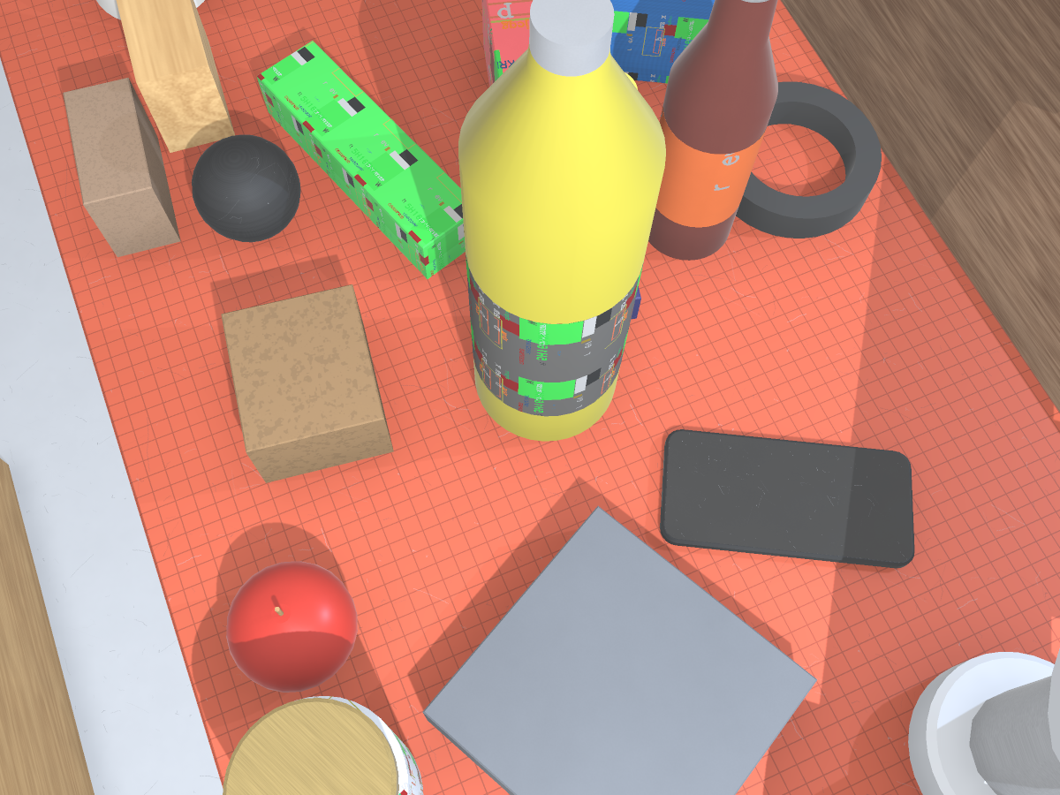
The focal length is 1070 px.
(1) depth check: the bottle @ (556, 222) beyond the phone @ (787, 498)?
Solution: No.
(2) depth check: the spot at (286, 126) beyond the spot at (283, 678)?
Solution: Yes.
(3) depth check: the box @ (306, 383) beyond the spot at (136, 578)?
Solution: No.
